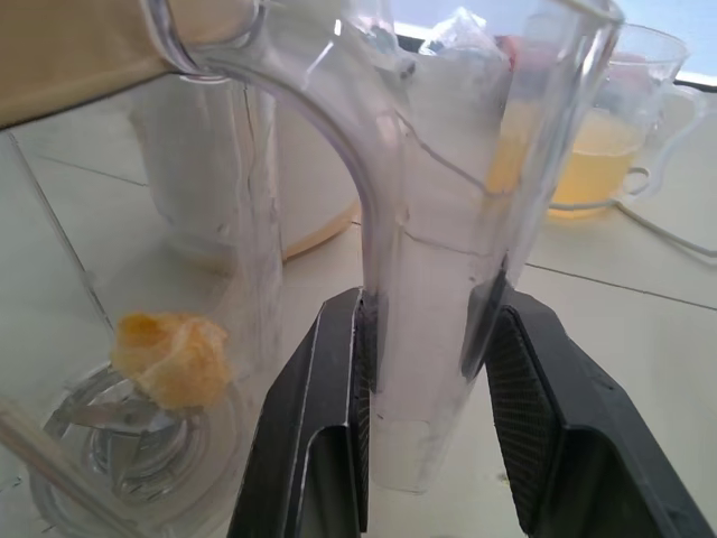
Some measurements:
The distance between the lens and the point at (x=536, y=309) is 77 millimetres.
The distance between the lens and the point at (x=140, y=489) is 133 millimetres.
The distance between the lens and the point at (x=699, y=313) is 249 millimetres.
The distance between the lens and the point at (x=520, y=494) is 70 millimetres.
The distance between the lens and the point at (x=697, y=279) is 272 millimetres.
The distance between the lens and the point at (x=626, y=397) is 64 millimetres.
